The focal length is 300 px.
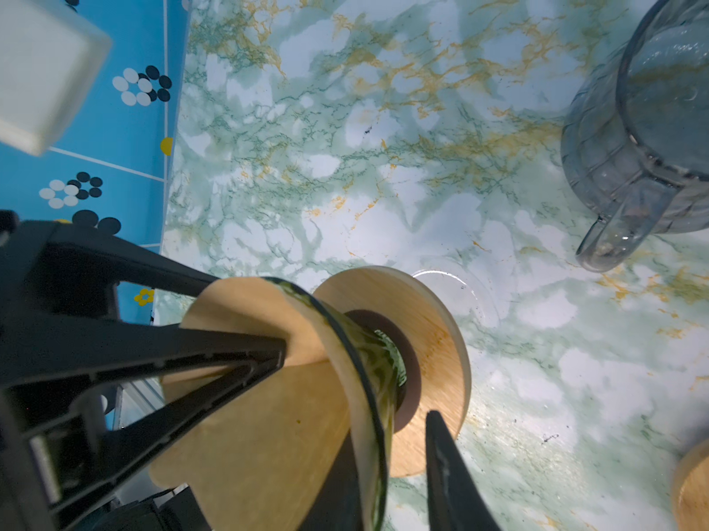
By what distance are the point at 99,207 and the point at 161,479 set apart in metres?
0.517

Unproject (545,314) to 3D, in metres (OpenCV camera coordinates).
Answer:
(0.143, 0.034, 0.205)

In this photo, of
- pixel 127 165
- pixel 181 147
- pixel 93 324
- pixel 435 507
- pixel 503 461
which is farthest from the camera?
pixel 127 165

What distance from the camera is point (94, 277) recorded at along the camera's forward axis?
13.1 centimetres

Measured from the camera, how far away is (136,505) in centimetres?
38.2

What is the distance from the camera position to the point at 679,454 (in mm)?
165

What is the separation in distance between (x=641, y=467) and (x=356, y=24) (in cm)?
40.6

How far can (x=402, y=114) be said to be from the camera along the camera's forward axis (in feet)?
0.846

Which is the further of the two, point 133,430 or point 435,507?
point 133,430

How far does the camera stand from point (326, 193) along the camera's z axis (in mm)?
315

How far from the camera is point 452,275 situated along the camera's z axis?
243 millimetres

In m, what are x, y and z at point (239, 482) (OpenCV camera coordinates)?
(-0.043, 0.078, 0.124)

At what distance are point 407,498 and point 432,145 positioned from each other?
0.314 metres

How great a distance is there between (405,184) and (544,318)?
153 millimetres

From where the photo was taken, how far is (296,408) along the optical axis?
5.41 inches

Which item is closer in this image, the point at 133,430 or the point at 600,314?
the point at 133,430

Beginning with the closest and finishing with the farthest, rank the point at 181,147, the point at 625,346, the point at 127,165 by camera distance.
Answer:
the point at 625,346
the point at 181,147
the point at 127,165

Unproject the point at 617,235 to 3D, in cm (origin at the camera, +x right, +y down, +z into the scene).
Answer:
(11.7, -1.2, 11.6)

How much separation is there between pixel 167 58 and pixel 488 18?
1.627 feet

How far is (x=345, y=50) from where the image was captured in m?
0.287

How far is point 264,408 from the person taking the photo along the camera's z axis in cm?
13.8

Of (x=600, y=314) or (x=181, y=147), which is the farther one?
(x=181, y=147)

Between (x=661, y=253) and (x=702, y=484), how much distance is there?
0.126 meters
